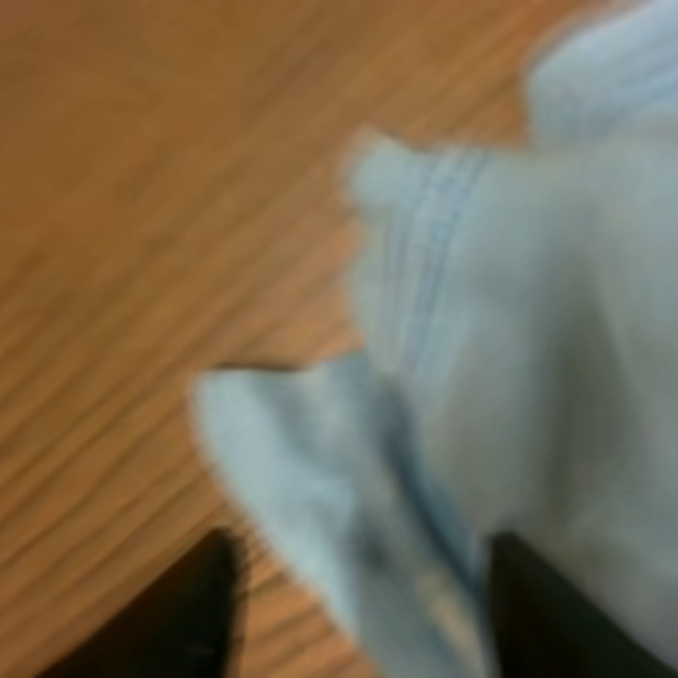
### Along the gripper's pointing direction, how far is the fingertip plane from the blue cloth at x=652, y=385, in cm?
5.4 centimetres

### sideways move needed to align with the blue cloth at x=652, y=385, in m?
right: 0.069 metres

